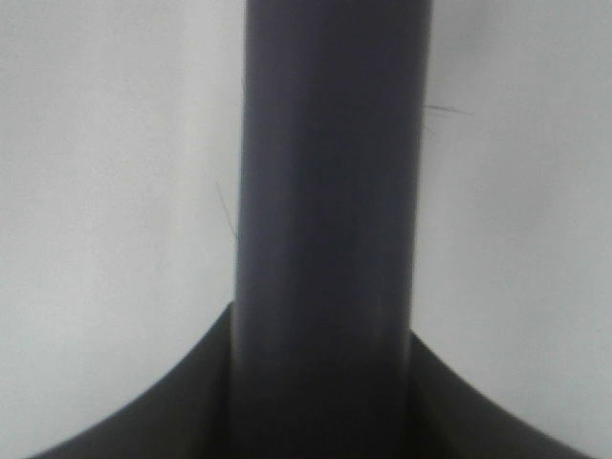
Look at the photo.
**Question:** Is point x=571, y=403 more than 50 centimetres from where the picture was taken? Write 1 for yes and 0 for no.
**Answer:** 0

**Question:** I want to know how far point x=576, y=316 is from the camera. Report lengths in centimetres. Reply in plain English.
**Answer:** The distance from the camera to point x=576, y=316 is 27.1 centimetres.

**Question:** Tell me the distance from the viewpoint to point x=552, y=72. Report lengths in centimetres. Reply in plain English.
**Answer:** Point x=552, y=72 has a depth from the camera of 23.3 centimetres.

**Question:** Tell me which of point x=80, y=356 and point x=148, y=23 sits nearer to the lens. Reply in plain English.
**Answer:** Between point x=80, y=356 and point x=148, y=23, the one closer to the camera is point x=148, y=23.

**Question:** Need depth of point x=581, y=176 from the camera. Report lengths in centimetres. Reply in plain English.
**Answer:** The camera's distance to point x=581, y=176 comes out to 24.9 centimetres.

